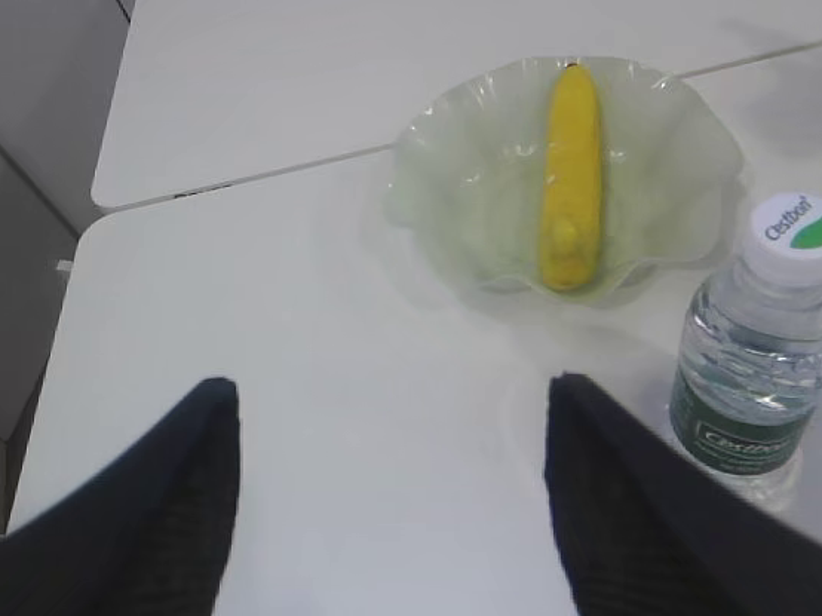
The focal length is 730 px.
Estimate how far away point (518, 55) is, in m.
0.63
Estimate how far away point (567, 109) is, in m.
0.50
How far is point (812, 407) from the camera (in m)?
0.30
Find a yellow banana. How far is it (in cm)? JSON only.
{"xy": [570, 230], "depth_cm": 38.2}
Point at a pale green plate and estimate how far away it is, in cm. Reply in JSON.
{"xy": [468, 162], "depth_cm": 53.2}
